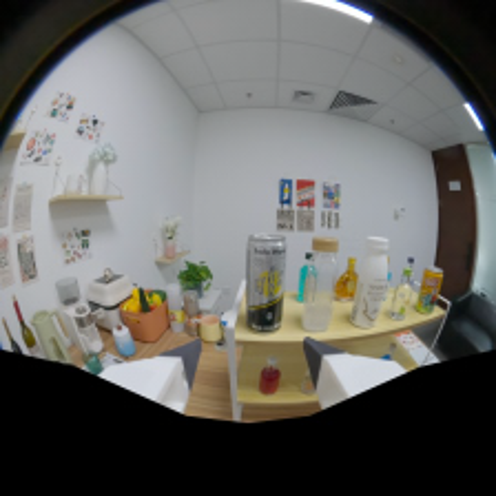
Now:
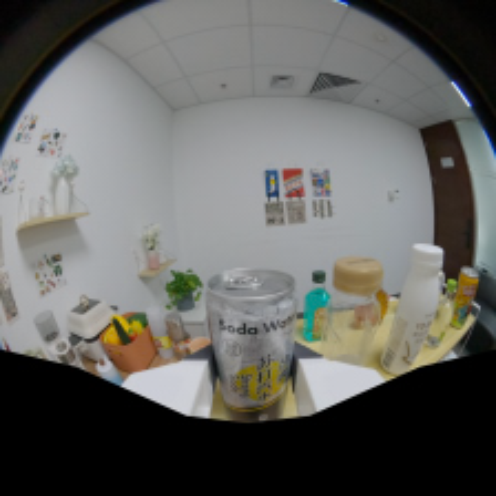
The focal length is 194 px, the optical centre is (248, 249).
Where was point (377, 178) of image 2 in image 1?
[385, 196]
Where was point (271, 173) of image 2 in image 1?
[286, 182]
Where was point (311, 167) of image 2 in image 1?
[323, 180]
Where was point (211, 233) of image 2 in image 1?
[224, 232]
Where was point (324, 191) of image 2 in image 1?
[333, 204]
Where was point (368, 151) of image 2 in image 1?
[379, 170]
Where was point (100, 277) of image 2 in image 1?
[122, 257]
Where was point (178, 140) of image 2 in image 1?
[202, 141]
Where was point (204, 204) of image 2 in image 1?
[221, 204]
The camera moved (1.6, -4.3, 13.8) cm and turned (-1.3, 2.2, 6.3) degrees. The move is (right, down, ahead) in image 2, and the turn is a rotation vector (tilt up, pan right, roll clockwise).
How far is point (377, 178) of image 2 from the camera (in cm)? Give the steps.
Match in image 1: (385, 196)
Lens distortion: too large to triangulate
Estimated depth: about 175.5 cm
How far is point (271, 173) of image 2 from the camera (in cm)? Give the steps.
Match in image 1: (286, 182)
Lens distortion: small
Corrected for the turn = (286, 182) rotated by (1.3, -2.2, -6.3) degrees = (271, 174)
Shift in y = 174 - 173 = 1 px, too small to triangulate
Estimated depth: about 180.9 cm
